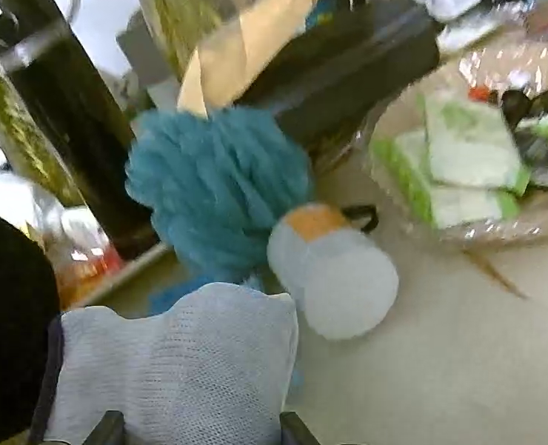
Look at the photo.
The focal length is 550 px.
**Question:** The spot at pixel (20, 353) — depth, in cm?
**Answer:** roughly 27.1 centimetres

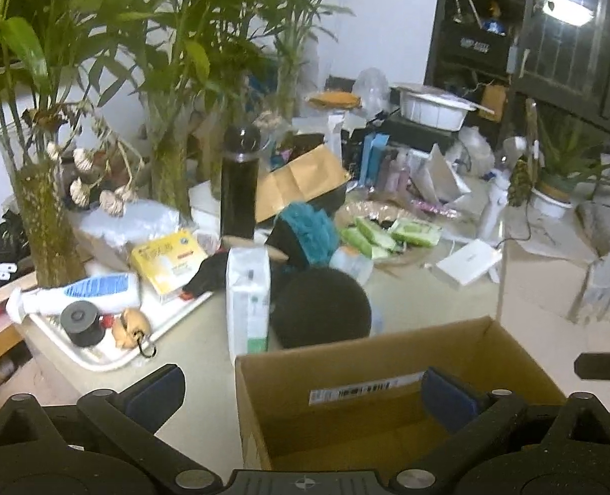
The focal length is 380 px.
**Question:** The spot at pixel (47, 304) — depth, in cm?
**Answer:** roughly 45.9 centimetres

